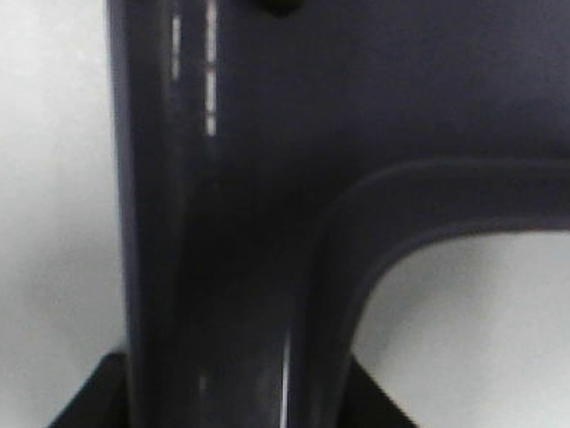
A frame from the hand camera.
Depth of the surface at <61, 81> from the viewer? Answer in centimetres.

10.6 centimetres

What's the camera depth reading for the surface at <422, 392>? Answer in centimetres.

14.4 centimetres

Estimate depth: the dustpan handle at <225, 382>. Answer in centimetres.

12.0 centimetres

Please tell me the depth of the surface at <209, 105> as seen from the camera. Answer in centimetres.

10.5 centimetres

